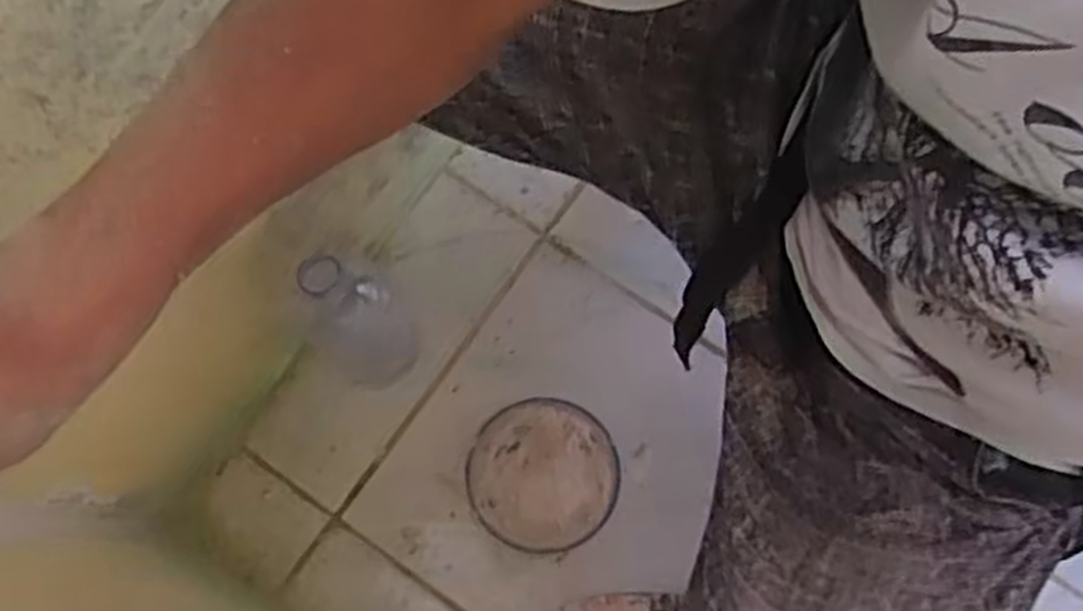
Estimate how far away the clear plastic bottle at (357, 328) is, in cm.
74.7
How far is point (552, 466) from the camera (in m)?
0.811
